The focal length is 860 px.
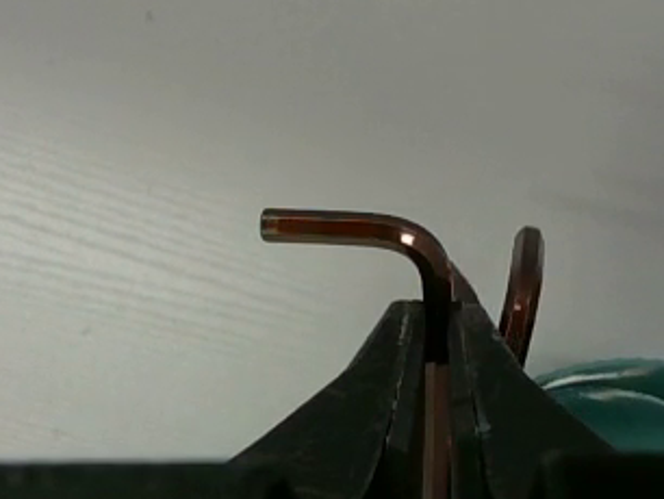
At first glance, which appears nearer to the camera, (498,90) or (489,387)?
(489,387)

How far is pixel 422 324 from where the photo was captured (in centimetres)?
13.4

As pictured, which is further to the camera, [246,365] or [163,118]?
[163,118]

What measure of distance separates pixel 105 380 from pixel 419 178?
146 mm

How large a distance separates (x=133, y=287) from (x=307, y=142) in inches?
3.56

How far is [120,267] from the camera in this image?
354mm

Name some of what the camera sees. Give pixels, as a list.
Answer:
- dark L-shaped hex key [400,231]

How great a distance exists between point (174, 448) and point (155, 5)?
18.7 cm

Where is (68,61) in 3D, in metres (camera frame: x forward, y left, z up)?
(0.377, 0.112, 0.081)

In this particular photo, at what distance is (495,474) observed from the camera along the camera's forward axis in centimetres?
7.6

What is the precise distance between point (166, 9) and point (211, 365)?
6.13 inches

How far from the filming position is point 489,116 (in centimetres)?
35.2

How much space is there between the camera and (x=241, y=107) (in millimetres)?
364

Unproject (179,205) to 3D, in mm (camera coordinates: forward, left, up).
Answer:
(358, 61, 19)

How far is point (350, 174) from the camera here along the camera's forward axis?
353 millimetres

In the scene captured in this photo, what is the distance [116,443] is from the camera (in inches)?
13.33

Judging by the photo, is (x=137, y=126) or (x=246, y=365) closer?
(x=246, y=365)

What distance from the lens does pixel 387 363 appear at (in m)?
0.113
